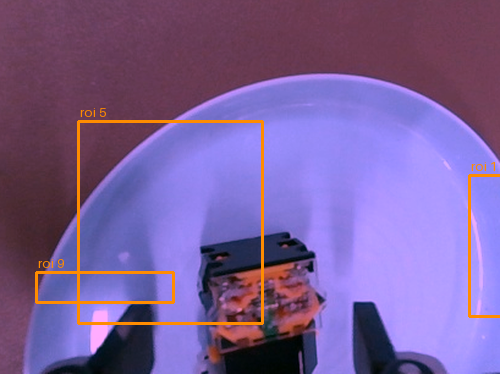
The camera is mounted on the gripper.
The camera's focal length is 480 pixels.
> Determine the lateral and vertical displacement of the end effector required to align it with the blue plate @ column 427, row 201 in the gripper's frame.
66 mm right / 38 mm up
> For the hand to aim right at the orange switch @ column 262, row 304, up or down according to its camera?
up
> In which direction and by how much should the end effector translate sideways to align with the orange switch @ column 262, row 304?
4 mm right
